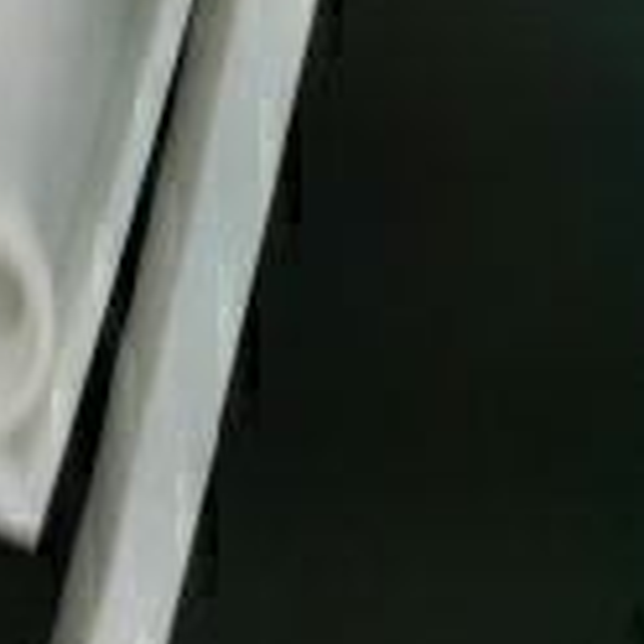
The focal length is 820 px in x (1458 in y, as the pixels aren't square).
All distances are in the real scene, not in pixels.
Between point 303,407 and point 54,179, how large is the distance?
8.7 centimetres

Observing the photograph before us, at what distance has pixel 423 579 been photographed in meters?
0.29

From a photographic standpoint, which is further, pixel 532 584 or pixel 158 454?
pixel 532 584

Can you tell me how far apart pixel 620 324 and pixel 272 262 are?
0.13m

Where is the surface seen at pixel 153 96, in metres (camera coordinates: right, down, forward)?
(-0.043, -0.032, 0.203)

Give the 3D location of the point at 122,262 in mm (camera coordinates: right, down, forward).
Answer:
(-52, -9, 208)

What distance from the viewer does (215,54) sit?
0.20 metres

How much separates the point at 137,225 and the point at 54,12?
0.04 m

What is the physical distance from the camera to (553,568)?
30.8 centimetres

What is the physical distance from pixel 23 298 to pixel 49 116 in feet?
0.09

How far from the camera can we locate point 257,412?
24.9cm

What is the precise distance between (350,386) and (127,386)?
79 mm

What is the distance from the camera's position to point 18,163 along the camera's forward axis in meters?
0.21

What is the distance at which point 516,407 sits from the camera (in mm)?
292

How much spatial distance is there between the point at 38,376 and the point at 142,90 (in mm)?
48

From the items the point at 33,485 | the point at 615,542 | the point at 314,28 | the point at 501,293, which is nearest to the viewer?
the point at 33,485

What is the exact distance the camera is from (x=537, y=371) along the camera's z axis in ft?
0.96

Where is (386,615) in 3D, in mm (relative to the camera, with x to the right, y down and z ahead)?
(21, 55, 283)

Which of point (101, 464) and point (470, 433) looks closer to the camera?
point (101, 464)

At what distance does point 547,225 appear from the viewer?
0.28 metres

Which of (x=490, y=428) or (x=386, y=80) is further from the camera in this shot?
(x=490, y=428)

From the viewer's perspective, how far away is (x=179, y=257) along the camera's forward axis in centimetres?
20.5

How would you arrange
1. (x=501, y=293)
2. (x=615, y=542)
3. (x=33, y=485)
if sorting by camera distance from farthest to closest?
(x=615, y=542), (x=501, y=293), (x=33, y=485)
